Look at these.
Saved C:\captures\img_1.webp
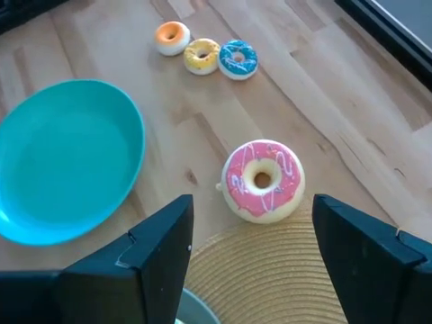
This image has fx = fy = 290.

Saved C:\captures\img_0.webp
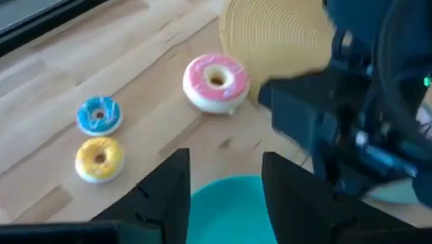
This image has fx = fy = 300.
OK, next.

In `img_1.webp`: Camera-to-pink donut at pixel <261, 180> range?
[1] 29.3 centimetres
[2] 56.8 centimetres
1
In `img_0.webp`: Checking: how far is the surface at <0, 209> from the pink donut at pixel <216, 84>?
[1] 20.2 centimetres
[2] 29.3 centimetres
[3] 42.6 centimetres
2
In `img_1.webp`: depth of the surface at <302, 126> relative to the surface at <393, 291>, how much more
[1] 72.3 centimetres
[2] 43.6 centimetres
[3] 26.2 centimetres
3
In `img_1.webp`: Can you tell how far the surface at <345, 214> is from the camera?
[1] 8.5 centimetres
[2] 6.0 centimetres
1
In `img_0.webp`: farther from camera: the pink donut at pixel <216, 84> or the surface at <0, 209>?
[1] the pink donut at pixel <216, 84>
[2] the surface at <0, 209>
1
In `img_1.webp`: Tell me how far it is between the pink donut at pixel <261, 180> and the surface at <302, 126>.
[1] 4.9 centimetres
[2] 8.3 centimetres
2
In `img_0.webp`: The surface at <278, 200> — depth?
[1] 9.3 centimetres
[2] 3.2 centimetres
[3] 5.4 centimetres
1
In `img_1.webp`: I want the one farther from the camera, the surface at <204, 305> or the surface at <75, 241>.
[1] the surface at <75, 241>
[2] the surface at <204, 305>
1
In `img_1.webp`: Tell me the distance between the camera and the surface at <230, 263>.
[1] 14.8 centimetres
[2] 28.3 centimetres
2
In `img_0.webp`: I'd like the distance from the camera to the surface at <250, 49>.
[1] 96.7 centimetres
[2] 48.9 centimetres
2
